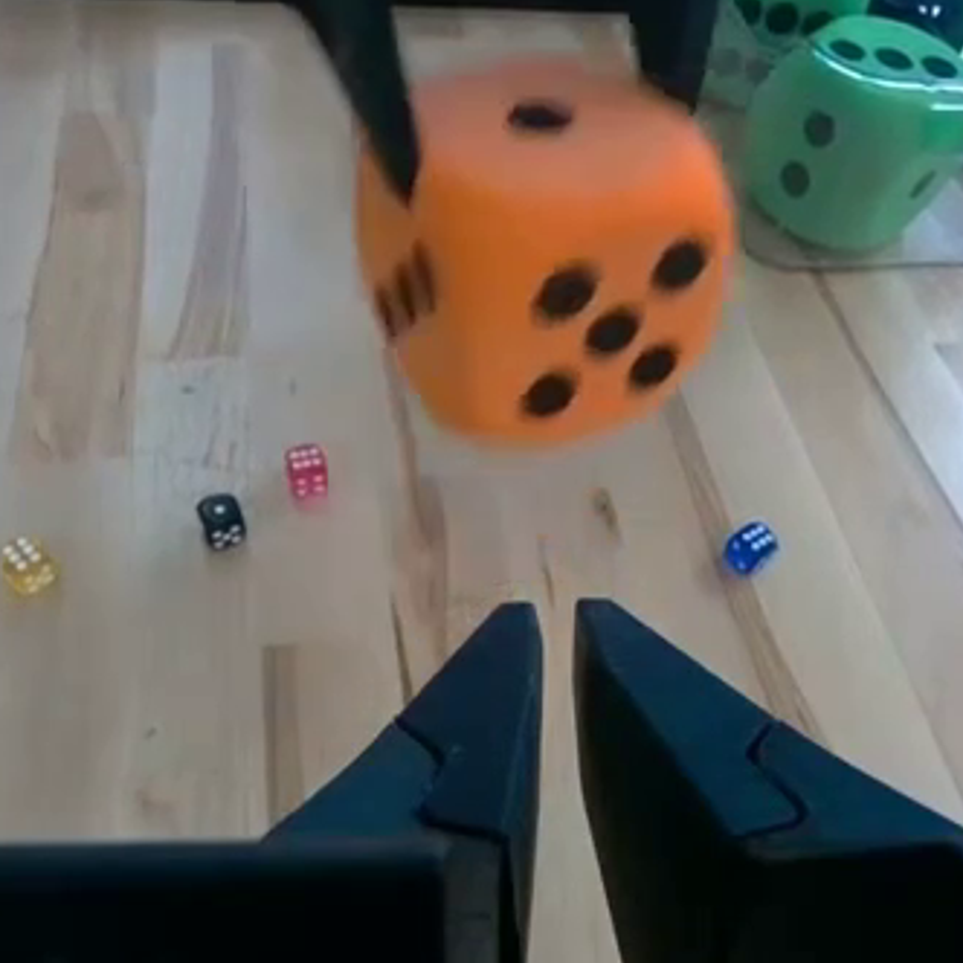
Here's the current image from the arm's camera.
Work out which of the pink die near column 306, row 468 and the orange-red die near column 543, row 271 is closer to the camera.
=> Looks like the orange-red die.
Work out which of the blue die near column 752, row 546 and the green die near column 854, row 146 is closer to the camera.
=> Looks like the blue die.
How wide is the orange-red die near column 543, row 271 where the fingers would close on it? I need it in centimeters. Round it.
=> That'd be about 9 centimeters.
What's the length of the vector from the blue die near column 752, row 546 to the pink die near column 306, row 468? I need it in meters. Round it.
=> They're about 0.16 meters apart.
